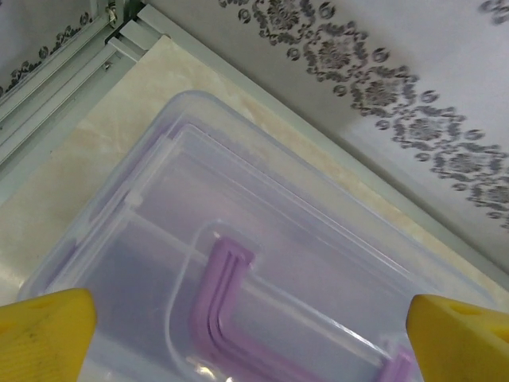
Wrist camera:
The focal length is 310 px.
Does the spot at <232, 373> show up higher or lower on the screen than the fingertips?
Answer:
Lower.
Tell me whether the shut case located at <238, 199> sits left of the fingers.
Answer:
Yes.
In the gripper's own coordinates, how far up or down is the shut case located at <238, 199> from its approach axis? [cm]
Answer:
Down 6.2 cm.
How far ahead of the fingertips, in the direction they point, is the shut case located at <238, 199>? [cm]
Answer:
19.4 cm.
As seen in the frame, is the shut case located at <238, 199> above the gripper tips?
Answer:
Yes.
